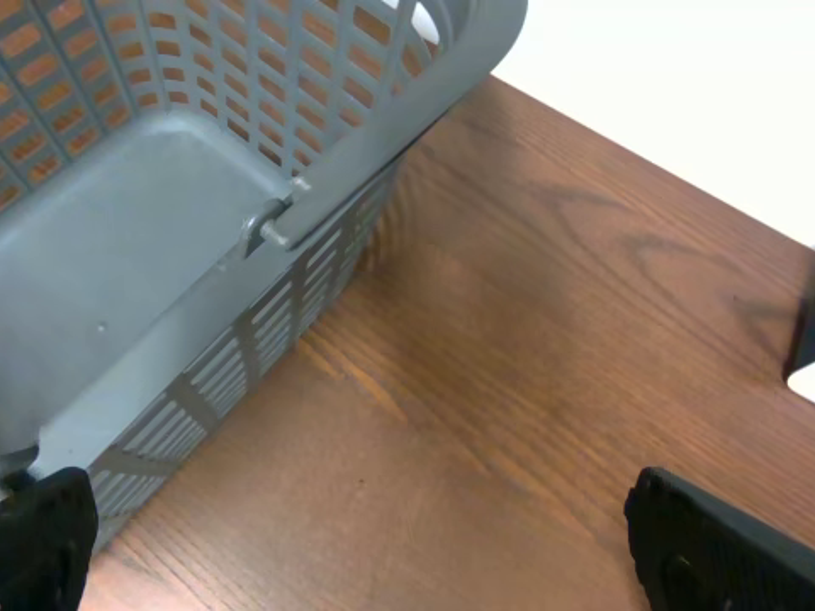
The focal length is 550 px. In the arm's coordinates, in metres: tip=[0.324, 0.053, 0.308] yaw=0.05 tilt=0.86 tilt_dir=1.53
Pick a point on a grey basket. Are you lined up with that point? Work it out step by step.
Grey basket: at (150, 221)
Going straight down, the gripper lands at: (303, 530)
Offset right in the picture ≈ -0.139 m
Offset up in the picture ≈ 0.235 m
Picture right, in the arm's axes = (cos(yaw), sin(yaw)) = (cos(0.05), sin(0.05)) = (0.999, 0.050)
Picture up, in the arm's axes = (-sin(yaw), cos(yaw)) = (-0.050, 0.999)
Move = offset right × picture right + offset up × picture up = -0.139 × (0.999, 0.050) + 0.235 × (-0.050, 0.999) = (-0.151, 0.228) m
Goal = tip + move = (0.324, 0.053) + (-0.151, 0.228) = (0.173, 0.281) m
Length of the move = √((-0.151)² + 0.228²) = 0.273 m
Lined up (within 0.02 m)? 0.273 ≥ 0.02, so no
